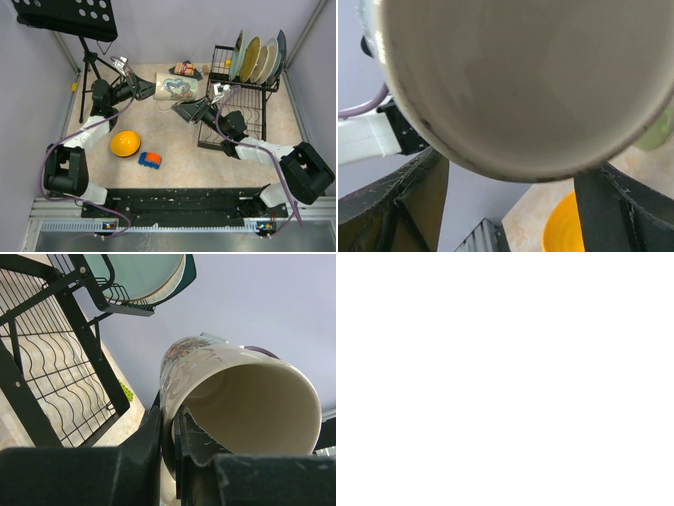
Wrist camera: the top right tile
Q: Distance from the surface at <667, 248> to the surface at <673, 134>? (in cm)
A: Straight line: 49.5 cm.
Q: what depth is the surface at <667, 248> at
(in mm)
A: Somewhere near 58 mm.
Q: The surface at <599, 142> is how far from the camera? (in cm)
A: I'd estimate 8.1 cm.
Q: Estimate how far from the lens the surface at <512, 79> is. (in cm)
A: The camera is 6.9 cm from the surface at <512, 79>.
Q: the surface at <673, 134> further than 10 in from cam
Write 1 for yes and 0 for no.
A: 1
